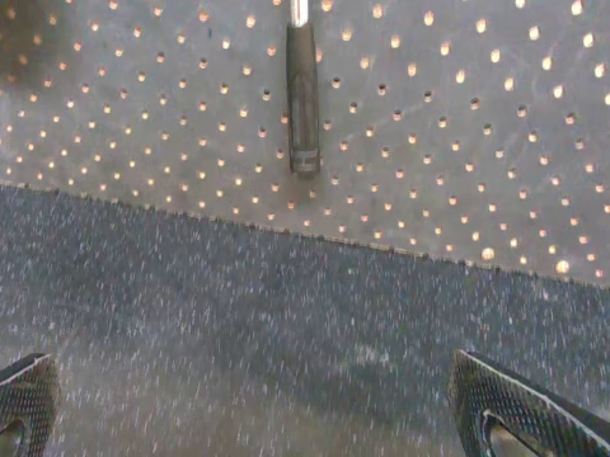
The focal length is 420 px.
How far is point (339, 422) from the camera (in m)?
0.220
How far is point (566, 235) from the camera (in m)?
0.271
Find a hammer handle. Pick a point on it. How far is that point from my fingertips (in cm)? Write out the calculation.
Where the fingertips would meet: pixel (255, 360), depth ~ 9.9 cm
Hammer handle: pixel (300, 88), depth ~ 23.2 cm
Ahead = object depth - fingertip depth = 23.2 - 9.9 = 13.3 cm
Right of the fingertips ~ 2.5 cm
Down from the fingertips ~ -11.1 cm
Straight-line distance = sqrt(ahead**2 + right**2 + down**2) = sqrt(13.3**2 + 2.5**2 + (-11.1)**2) = 17.5 cm
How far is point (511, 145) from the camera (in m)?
0.239
